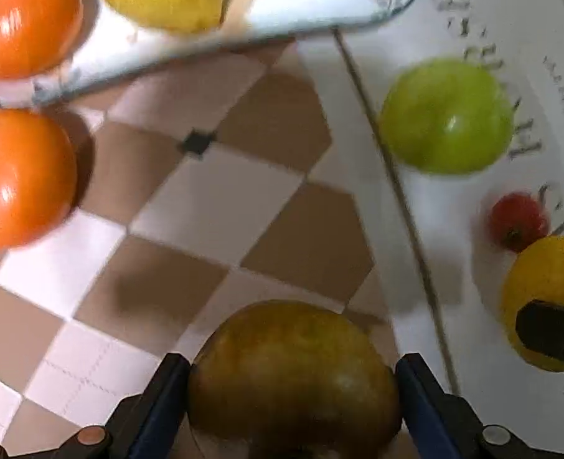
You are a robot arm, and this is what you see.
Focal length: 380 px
The image puts the brownish-green apple @ (293, 396) at a depth of 82 mm.
The image puts the small red fruit @ (516, 222) at a depth of 153 mm.
The image puts the spot at (524, 58) at a depth of 194 mm.
The image puts the spot at (385, 416) at a depth of 87 mm.
The image puts the spot at (553, 231) at a depth of 176 mm.
The image puts the spot at (454, 349) at a depth of 163 mm.
In the real scene, the brownish-green apple @ (293, 396) and the small red fruit @ (516, 222) are separated by 134 mm, point to point.
The spot at (533, 416) lies at roughly 160 mm from the camera.
